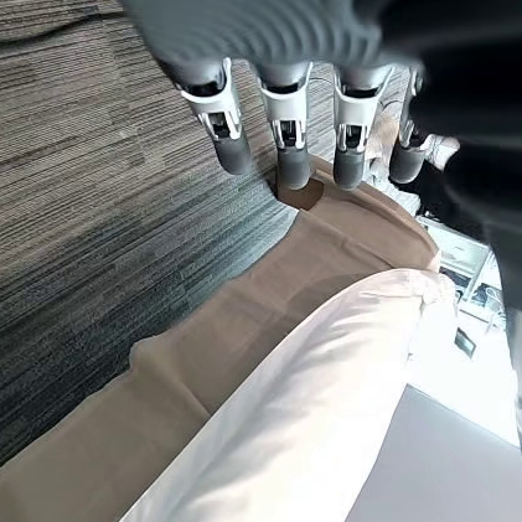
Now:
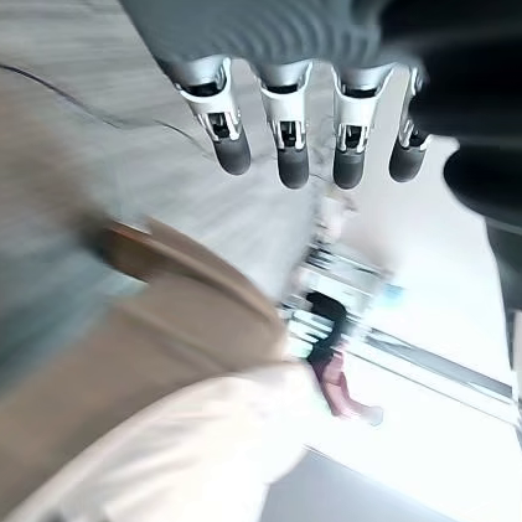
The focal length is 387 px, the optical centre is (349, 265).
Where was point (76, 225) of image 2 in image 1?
[256, 162]
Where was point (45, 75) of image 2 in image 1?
hidden
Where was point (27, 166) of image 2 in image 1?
hidden
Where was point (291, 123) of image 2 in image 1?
on the gripper
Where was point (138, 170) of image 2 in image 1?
hidden
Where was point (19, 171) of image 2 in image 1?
hidden
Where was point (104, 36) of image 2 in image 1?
hidden
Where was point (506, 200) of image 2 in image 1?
on the gripper
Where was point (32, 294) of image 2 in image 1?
[229, 213]
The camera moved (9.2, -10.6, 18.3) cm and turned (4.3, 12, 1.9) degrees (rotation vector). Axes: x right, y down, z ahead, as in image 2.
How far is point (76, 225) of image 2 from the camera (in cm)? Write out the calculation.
Same point in image 1: (256, 162)
Lens distortion: small
Corrected for the turn = (256, 162) rotated by (-4.3, -12, -1.9) degrees = (164, 191)
Parallax in x = 164 - 76 = 88 px
Pixels from centre = 164 - 349 = -185 px
Depth = (focal length * move right - pixels from centre * move ahead) / parallax = (387 * 9.2 - (-185) * 18.3) / 88 = (3560.4 - (-3385.5)) / 88 = 6945.9 / 88 = 78.9 cm
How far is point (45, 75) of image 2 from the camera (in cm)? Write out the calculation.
Same point in image 1: hidden, so can't triangulate
Estimated depth ≈ 66.4 cm
